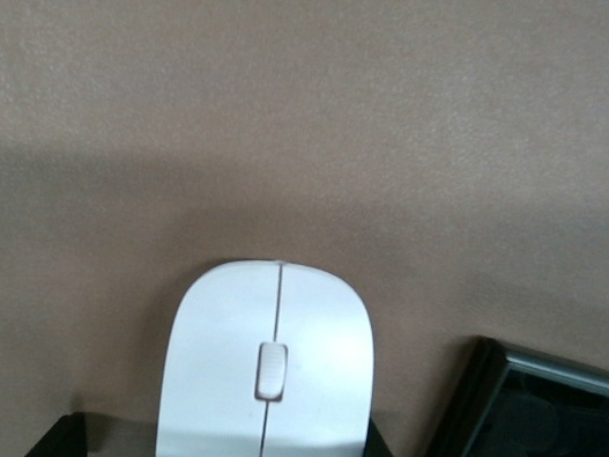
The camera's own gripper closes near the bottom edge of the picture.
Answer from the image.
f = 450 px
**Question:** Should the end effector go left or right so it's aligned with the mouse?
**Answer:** right

